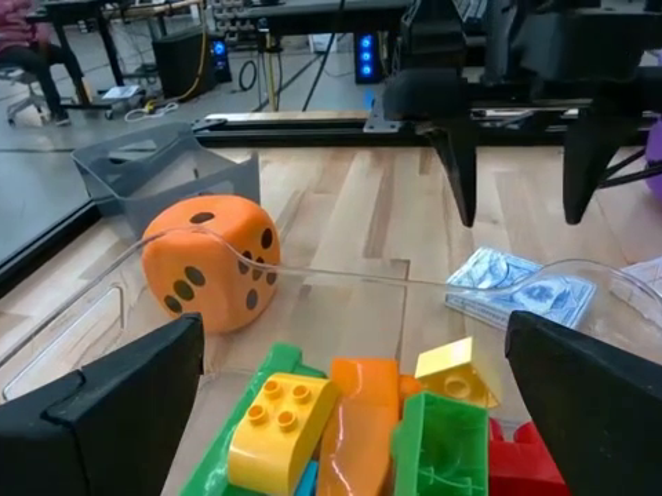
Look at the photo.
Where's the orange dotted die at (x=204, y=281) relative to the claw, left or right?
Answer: Horizontally, the orange dotted die at (x=204, y=281) is offset from the gripper to the left.
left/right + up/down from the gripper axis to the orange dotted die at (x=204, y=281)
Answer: The in-plane displacement from the gripper axis to the orange dotted die at (x=204, y=281) amounts to 0.087 m to the left and 0.067 m down.
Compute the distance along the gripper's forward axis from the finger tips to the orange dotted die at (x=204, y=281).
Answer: To be level with the orange dotted die at (x=204, y=281), the gripper must still advance 0.183 m.
